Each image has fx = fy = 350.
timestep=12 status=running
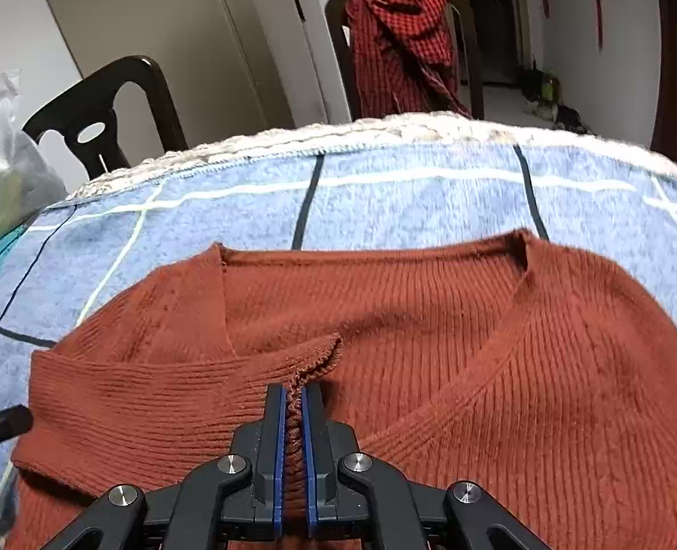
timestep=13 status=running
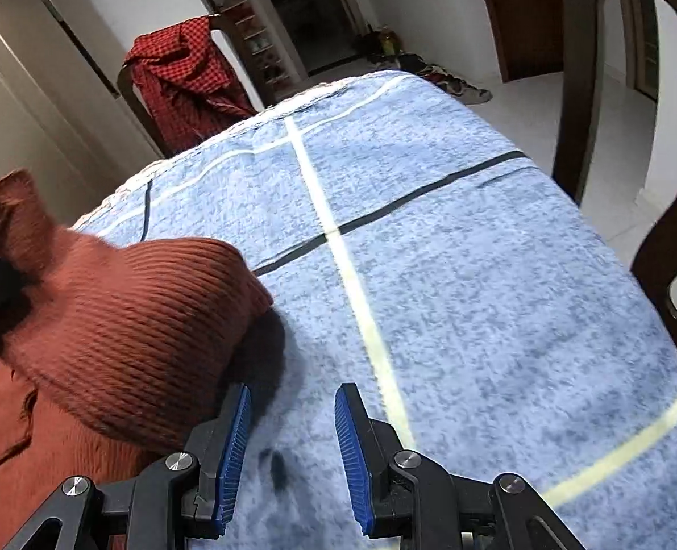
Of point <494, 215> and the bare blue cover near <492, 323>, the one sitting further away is point <494, 215>.
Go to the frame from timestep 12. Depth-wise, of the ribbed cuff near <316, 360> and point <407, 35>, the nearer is the ribbed cuff near <316, 360>.
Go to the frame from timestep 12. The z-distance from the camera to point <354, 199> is 22.5 cm.
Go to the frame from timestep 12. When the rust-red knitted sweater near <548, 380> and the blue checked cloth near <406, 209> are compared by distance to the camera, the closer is the rust-red knitted sweater.
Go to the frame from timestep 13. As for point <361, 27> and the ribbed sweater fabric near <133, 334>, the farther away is point <361, 27>.
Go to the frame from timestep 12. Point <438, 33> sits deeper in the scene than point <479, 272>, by 51.4 cm.
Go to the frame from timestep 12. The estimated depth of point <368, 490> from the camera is 7.0 cm.
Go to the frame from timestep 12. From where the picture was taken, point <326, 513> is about 6.5 cm away.
